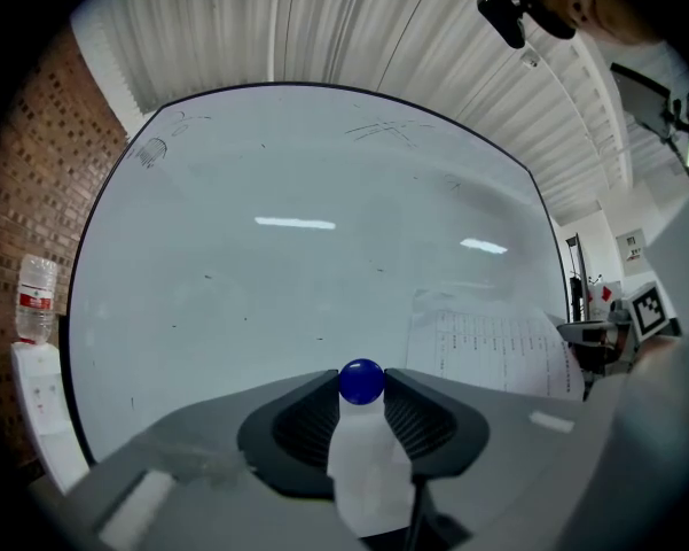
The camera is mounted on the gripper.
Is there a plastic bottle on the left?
Yes, there is.
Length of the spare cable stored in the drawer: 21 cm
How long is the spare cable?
21 cm
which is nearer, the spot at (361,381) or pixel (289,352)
The spot at (361,381).
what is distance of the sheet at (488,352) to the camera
18.3 centimetres.
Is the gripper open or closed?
The gripper is partly open, with its fingers on either side of a small object.
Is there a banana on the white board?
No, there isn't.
